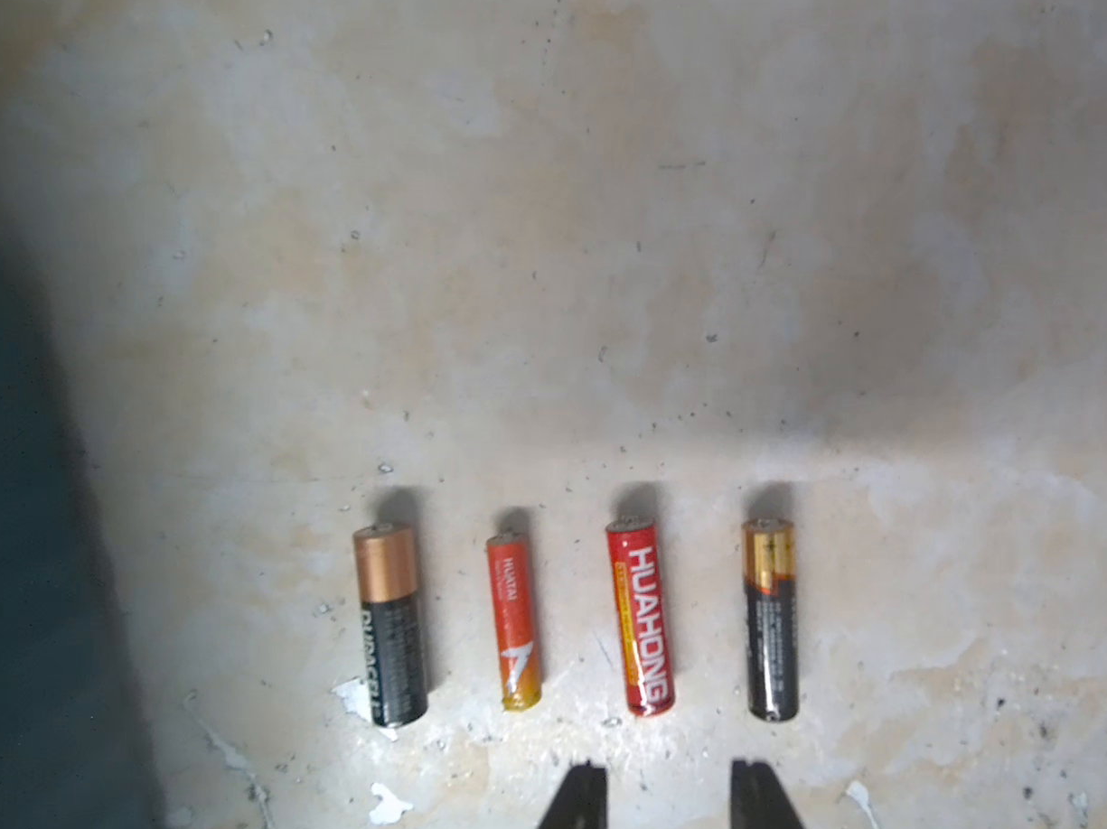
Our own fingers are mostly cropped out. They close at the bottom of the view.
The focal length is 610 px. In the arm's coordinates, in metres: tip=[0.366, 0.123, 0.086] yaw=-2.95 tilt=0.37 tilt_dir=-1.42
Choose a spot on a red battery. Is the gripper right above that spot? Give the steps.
Red battery: at (640, 619)
Spot straight below the gripper: (656, 645)
Offset right in the image ≈ -0.004 m
Offset up in the image ≈ 0.007 m
Image right, in the arm's axes = (cos(yaw), sin(yaw)) = (cos(-2.95), sin(-2.95)) = (-0.982, -0.190)
Image up, in the arm's axes = (-sin(yaw), cos(yaw)) = (0.190, -0.982)
Move = offset right × image right + offset up × image up = -0.004 × (-0.982, -0.190) + 0.007 × (0.190, -0.982) = (0.005, -0.006) m
New position = tip + move = (0.366, 0.123) + (0.005, -0.006) = (0.371, 0.117) m
Length of the move = √(0.005² + (-0.006)²) = 0.008 m
Lined up (within 0.02 m)? 0.008 < 0.02, so yes
